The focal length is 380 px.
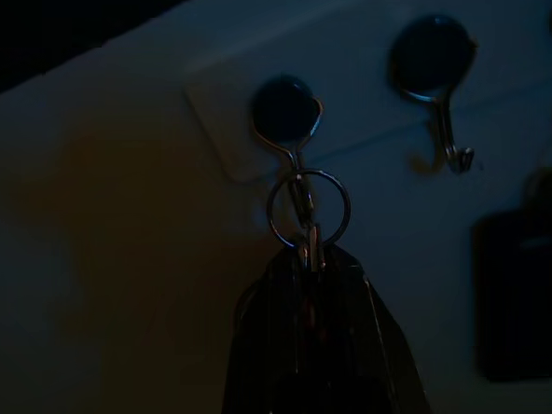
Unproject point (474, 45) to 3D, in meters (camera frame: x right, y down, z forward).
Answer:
(0.052, -0.043, 0.098)

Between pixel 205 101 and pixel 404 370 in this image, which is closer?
pixel 404 370

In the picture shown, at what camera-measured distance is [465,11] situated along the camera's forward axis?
0.318 ft

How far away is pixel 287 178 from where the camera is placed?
108mm

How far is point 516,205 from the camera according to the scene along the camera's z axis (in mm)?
117

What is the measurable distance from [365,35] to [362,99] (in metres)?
0.016

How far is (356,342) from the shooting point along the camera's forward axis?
70mm

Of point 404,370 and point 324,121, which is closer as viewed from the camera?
point 404,370

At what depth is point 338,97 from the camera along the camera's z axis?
0.107m

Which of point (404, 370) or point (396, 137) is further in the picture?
point (396, 137)

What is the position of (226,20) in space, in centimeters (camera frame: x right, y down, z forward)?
(-1.4, -5.1, 10.4)

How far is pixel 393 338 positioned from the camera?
73 mm

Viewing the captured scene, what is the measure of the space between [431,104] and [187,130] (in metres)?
0.071

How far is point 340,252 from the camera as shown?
0.095 m

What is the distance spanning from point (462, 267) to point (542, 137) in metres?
0.047

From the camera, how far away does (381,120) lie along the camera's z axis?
0.109 meters

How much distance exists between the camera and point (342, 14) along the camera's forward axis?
0.328ft

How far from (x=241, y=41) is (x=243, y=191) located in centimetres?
4.3

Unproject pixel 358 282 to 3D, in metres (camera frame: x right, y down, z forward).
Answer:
(0.019, 0.017, 0.085)
